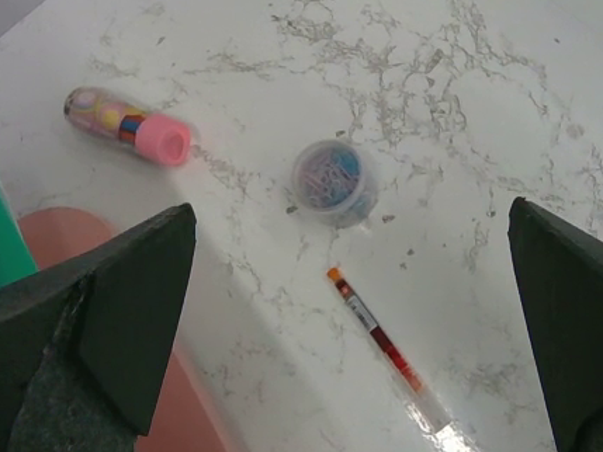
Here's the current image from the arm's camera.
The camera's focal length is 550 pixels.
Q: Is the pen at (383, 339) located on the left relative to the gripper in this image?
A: no
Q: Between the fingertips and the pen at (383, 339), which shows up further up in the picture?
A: the fingertips
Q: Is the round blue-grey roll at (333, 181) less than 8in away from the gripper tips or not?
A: no
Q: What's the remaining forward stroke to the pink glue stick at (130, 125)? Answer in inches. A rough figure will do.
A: 10in
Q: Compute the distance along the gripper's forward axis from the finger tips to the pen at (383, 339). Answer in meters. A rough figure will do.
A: 0.07m
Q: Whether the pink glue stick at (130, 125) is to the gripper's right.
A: no
